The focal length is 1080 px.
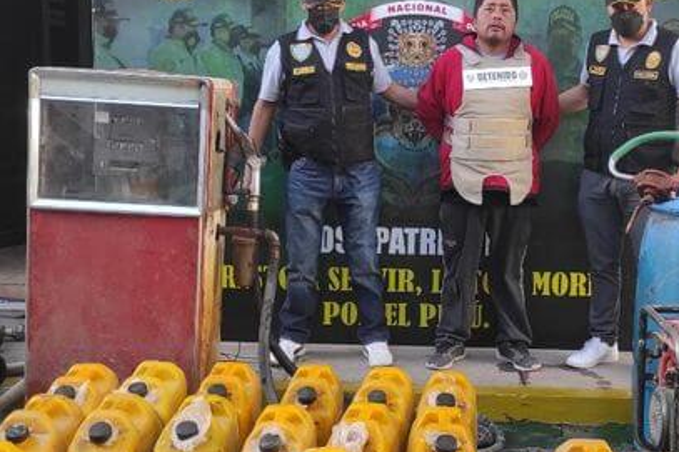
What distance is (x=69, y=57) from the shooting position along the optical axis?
10065 millimetres

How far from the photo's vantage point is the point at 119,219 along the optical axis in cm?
506

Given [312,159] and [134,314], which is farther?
[312,159]

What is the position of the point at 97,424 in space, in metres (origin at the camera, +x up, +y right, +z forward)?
(-0.69, -0.84, 3.87)

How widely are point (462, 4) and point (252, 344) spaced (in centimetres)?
241

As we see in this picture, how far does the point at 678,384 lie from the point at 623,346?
2973 millimetres

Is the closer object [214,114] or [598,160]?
[214,114]

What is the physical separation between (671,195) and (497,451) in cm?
131

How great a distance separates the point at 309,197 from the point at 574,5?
1898 mm

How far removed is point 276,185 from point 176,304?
5.36 feet

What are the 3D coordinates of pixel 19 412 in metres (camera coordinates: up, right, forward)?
(-0.67, -1.13, 3.99)

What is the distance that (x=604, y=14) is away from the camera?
20.3 feet

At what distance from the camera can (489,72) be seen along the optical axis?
586cm

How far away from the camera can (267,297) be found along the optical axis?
16.9 ft

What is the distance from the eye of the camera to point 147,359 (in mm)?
5103

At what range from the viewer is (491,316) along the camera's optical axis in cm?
643

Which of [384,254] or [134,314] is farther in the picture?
[384,254]

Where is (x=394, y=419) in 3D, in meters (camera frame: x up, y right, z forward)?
(-0.74, 0.21, 4.11)

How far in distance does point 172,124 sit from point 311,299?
1.64 m

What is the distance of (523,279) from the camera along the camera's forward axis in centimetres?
642

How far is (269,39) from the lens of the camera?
6402 millimetres
